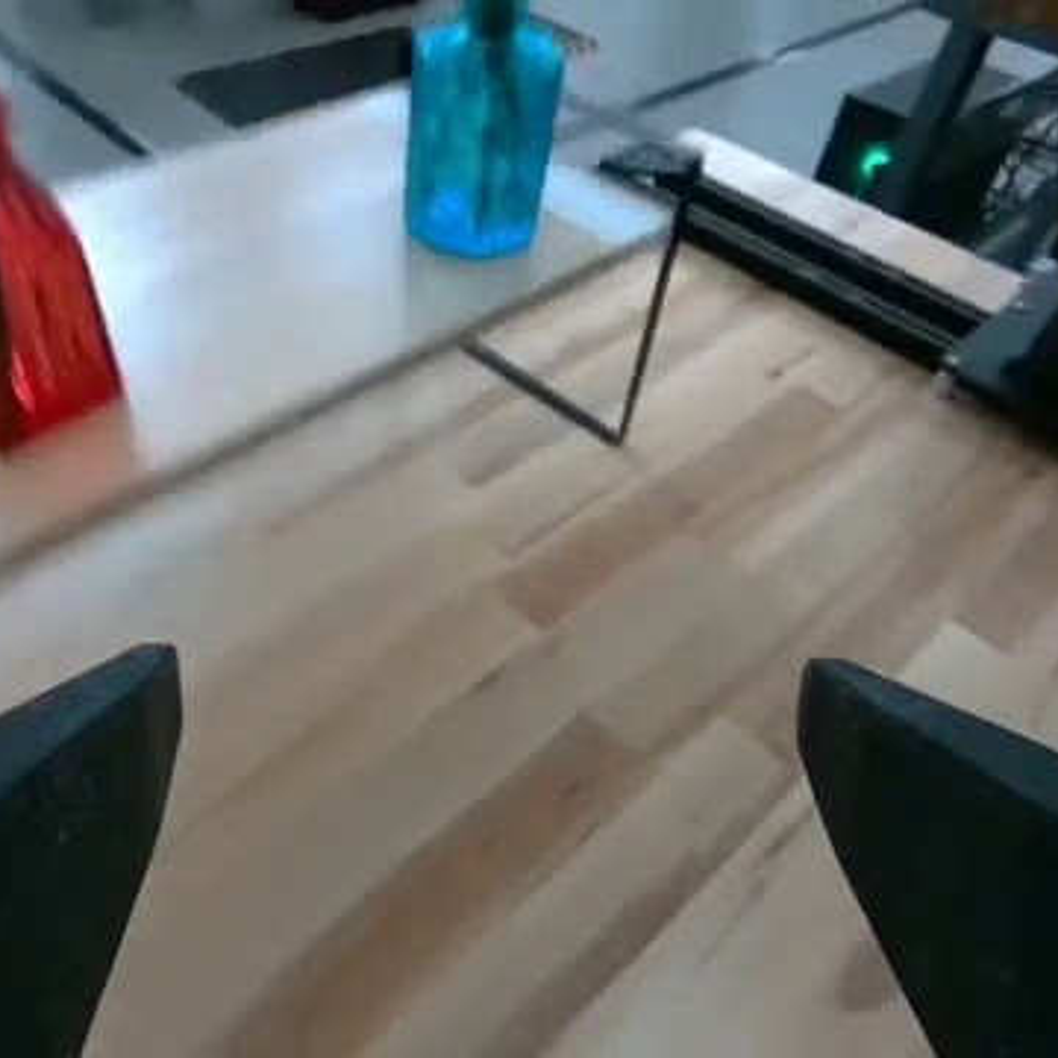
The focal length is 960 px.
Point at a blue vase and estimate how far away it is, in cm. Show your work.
Position in the image: (486, 60)
Edges: (408, 121), (552, 134)
Size in pixels = sqrt((552 - 408)**2 + (134 - 121)**2) = 145 px
Physical size ~ 6.2 cm
Depth = focal length * physical size / size in pixels = 960 * 6.2 / 145 = 41.0 cm
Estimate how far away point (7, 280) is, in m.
0.29
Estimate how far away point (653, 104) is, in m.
3.07
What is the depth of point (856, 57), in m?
3.49
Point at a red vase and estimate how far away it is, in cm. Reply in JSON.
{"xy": [16, 357], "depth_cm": 30.7}
